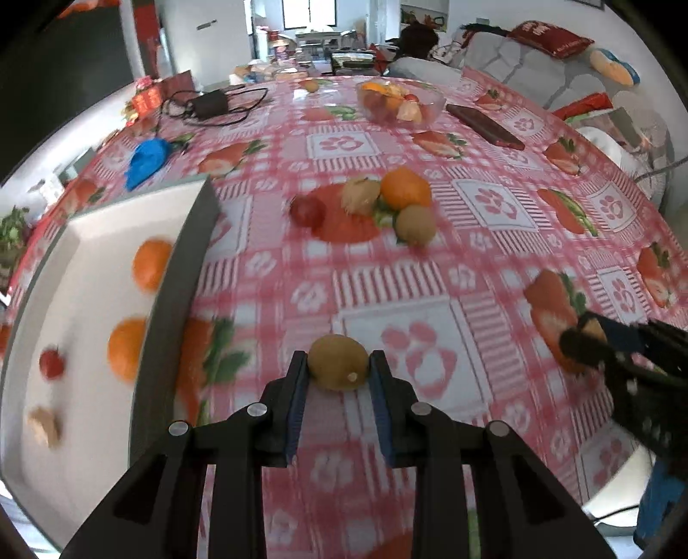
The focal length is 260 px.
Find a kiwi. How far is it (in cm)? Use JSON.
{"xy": [339, 362], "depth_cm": 10.6}
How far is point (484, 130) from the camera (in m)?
0.30
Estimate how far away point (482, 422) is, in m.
0.11
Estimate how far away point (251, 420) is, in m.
0.07
